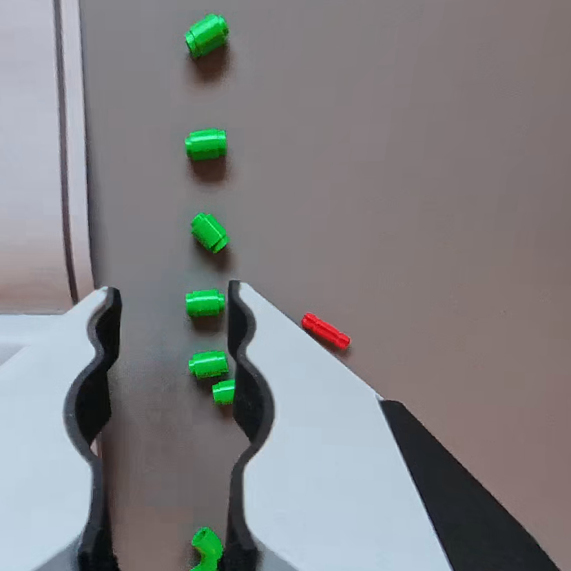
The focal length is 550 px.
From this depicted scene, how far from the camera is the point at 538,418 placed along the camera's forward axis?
0.187m

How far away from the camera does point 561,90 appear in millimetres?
178

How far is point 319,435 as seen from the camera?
0.289ft

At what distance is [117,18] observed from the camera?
6.31 inches

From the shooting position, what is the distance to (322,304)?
176 millimetres
